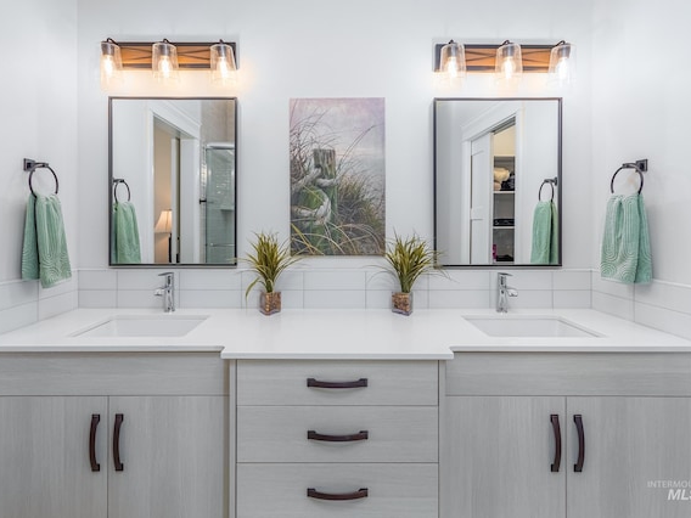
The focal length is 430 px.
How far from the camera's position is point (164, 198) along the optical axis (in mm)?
1985

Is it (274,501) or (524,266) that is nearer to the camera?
(274,501)

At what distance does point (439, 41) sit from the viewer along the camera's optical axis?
6.69ft

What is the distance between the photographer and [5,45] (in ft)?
5.05

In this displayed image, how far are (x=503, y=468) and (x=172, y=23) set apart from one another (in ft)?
7.54

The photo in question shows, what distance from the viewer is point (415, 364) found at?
53.8 inches

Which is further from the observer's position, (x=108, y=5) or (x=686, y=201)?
(x=108, y=5)

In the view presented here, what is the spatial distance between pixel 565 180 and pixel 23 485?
2.45m

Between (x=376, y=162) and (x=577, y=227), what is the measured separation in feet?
3.28

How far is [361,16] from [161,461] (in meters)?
2.01

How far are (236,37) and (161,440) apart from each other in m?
1.75

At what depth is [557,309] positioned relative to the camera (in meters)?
2.08

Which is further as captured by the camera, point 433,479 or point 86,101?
point 86,101

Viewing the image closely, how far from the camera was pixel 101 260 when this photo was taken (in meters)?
2.03

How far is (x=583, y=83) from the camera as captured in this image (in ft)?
6.80

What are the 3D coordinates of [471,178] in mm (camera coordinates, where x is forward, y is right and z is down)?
(2021, 579, -373)

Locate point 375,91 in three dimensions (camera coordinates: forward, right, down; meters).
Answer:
(2.03, 0.14, -0.78)

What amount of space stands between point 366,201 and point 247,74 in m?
0.81

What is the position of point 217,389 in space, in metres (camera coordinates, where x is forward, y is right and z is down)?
(1.41, -0.42, 0.43)

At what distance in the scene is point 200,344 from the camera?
4.63 feet

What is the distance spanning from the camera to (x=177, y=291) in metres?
2.03
